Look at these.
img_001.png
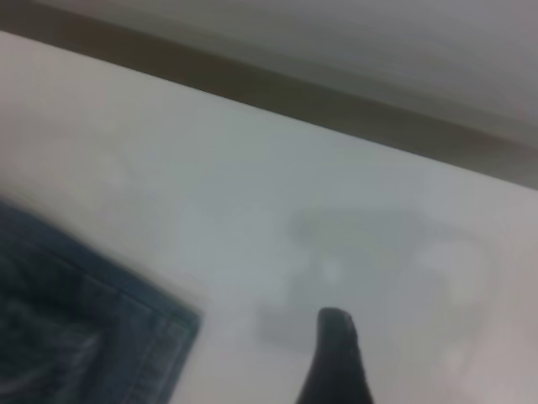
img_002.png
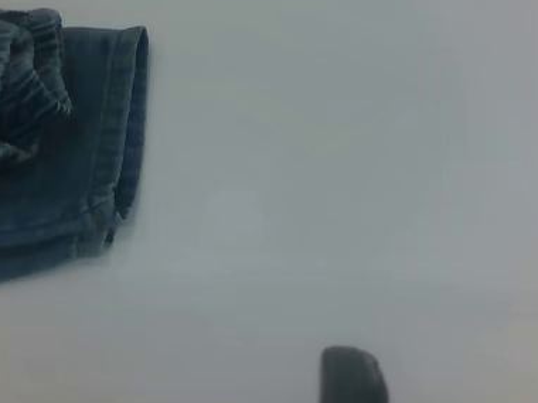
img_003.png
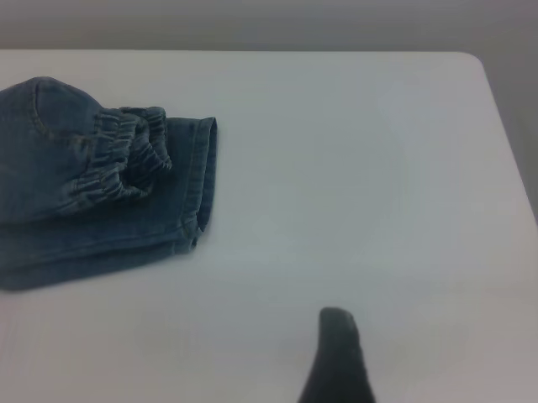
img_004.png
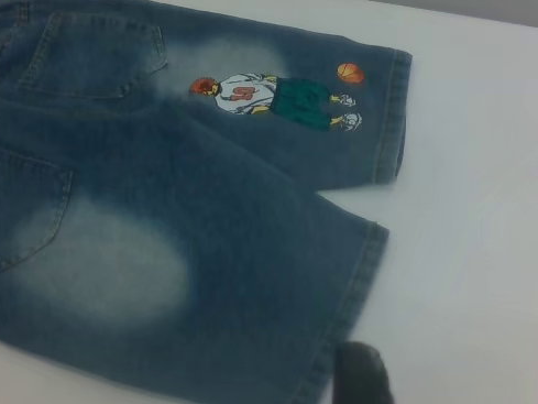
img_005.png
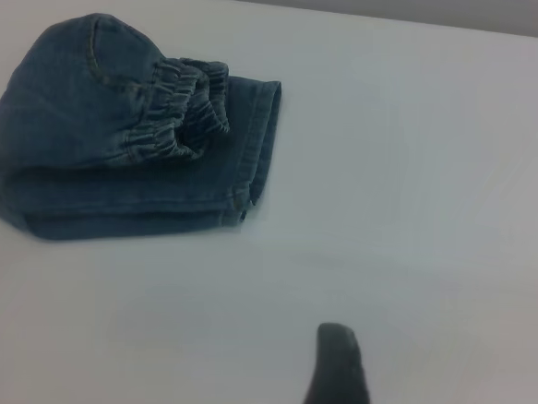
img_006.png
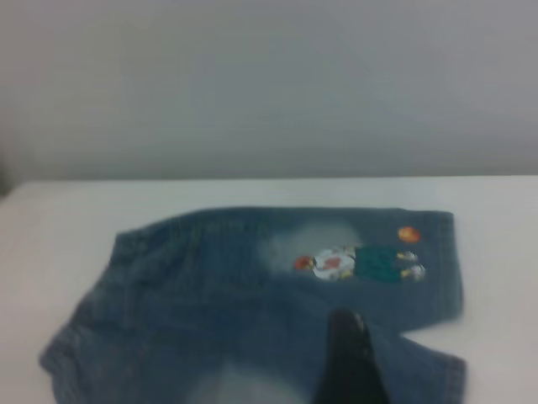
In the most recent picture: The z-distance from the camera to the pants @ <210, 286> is 0.690 m.
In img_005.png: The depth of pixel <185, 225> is 0.531 m.
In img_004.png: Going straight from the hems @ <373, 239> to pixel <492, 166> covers 0.141 m.
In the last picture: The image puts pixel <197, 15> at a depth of 0.823 m.
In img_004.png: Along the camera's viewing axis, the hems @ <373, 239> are 0.559 m out.
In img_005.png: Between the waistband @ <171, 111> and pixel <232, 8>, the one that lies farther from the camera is pixel <232, 8>.
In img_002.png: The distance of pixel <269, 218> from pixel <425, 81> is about 0.166 m.
